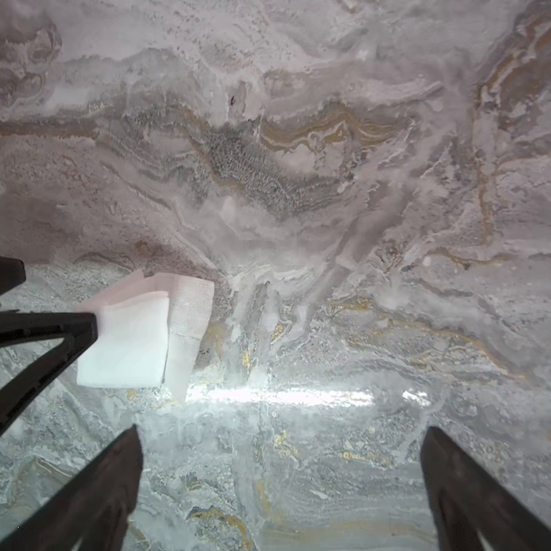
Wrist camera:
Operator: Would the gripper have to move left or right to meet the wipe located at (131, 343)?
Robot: Left
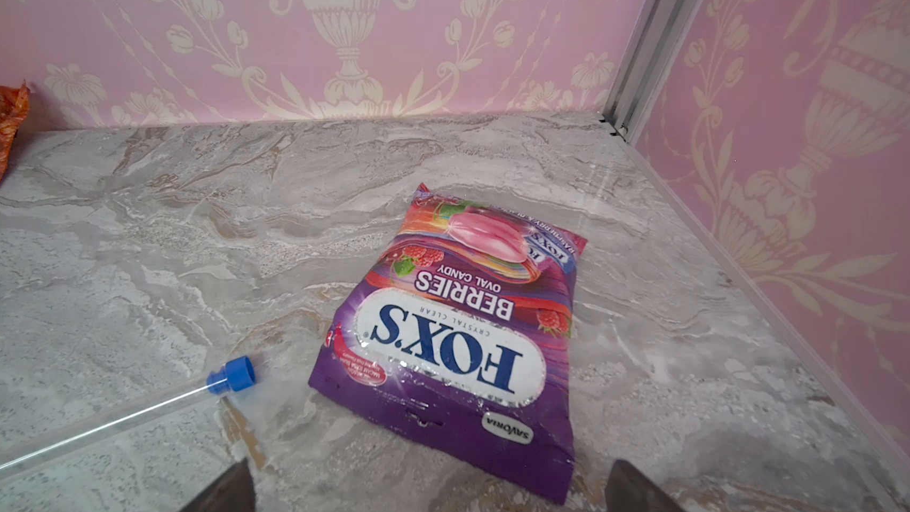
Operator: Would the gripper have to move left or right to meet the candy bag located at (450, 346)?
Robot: Right
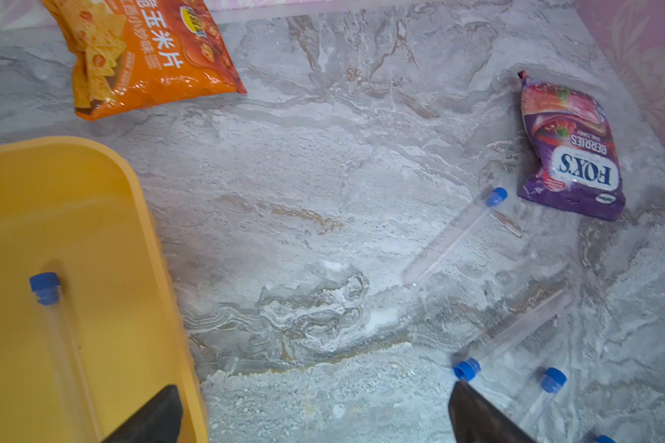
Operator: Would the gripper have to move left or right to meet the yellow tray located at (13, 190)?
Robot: Left
